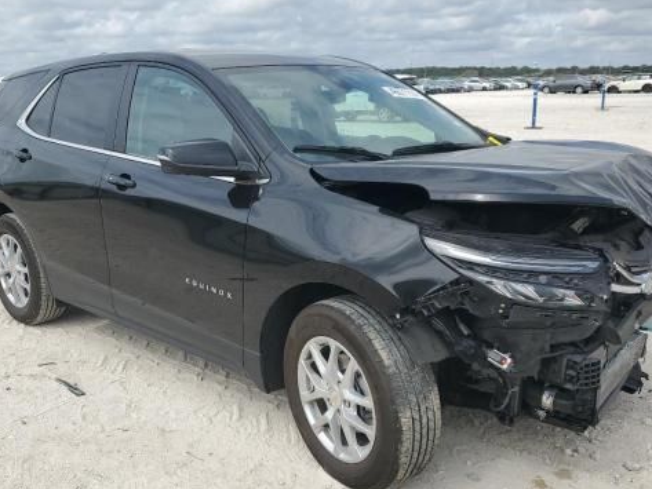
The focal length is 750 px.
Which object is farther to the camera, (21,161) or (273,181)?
(21,161)

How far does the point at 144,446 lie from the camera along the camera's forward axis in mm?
3641

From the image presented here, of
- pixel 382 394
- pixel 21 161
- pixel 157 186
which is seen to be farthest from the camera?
pixel 21 161

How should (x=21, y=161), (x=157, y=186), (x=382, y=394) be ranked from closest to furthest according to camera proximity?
(x=382, y=394) → (x=157, y=186) → (x=21, y=161)

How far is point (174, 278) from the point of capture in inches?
151

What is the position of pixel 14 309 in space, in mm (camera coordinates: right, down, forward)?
(-2222, 462, 5347)

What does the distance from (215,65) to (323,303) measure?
58.2 inches

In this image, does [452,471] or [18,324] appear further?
[18,324]

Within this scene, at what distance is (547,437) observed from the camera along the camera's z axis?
3689 millimetres

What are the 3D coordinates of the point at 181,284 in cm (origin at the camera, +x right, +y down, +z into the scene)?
(-73, 20, 381)

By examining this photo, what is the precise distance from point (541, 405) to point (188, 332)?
5.94ft

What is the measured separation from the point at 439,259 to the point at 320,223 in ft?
1.88

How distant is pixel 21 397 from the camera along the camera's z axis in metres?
4.19

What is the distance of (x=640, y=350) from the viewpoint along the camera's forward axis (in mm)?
3564

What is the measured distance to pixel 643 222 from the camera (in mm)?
3115

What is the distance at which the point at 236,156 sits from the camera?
11.4 feet

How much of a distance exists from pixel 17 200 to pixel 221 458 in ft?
8.29

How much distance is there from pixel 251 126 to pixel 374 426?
1485 millimetres

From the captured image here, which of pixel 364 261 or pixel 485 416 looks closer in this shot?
pixel 364 261

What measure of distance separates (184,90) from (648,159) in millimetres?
2320

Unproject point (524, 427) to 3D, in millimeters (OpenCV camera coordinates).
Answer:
(1006, 930, 3787)

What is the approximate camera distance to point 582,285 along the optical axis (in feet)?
9.09

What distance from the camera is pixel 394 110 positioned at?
13.7 ft
